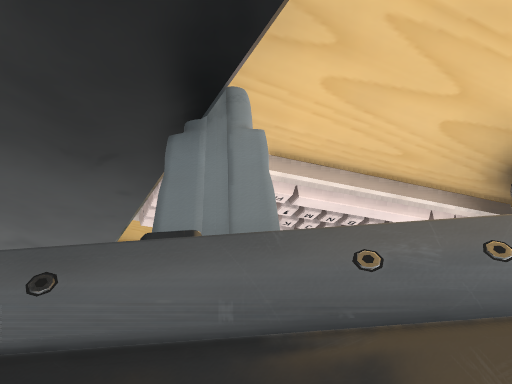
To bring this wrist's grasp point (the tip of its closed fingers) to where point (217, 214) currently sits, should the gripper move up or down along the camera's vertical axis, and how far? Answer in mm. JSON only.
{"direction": "down", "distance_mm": 32}

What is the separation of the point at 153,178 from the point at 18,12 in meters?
0.076

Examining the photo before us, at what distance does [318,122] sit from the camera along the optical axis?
291 millimetres

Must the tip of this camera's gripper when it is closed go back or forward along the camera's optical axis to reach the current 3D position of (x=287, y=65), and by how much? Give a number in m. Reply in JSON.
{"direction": "forward", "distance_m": 0.085}

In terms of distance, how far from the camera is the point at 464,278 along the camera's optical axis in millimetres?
69

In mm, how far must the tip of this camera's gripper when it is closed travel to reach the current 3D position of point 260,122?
131

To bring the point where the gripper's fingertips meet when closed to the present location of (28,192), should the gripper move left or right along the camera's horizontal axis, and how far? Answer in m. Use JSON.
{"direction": "left", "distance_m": 0.074}

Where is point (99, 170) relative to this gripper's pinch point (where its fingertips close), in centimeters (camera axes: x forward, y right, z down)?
(0.2, -4.2, 1.9)

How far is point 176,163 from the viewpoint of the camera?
11.9cm

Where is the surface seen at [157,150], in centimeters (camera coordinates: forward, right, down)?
(15.2, -3.2, -1.3)

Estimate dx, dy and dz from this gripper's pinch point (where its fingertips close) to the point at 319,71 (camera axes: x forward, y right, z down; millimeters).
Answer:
(89, 46, -38)

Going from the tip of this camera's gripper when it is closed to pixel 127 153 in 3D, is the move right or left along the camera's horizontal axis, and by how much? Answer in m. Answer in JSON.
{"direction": "left", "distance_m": 0.030}

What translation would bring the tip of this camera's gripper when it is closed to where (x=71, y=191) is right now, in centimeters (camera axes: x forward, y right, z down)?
(1.5, -5.7, 2.7)

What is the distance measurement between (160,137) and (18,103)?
0.132 ft

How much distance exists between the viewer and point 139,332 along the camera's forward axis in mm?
64

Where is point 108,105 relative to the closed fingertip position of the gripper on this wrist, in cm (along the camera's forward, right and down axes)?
(-3.0, -2.9, 0.3)

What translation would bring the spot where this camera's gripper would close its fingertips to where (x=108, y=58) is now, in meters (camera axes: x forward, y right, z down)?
(-0.046, -0.024, -0.006)

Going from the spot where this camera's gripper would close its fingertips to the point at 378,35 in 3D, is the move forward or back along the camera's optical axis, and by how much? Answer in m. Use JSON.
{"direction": "forward", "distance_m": 0.067}

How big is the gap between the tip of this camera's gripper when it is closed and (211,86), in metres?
0.037

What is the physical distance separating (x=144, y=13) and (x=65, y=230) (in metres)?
0.135
